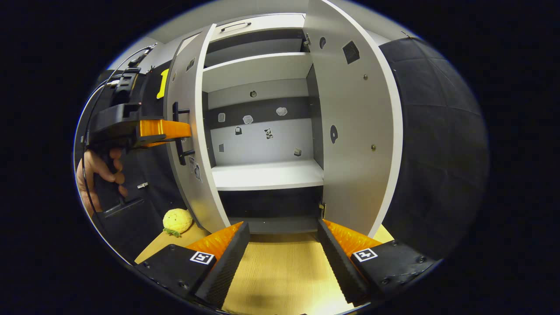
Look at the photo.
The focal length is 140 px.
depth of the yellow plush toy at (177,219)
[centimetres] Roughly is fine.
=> 48 centimetres
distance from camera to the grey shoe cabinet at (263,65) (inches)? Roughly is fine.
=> 15 inches
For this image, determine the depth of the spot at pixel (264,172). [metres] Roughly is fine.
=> 0.49 metres
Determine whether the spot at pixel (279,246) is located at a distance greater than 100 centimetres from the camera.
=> no
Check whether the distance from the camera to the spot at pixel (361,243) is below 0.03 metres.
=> no
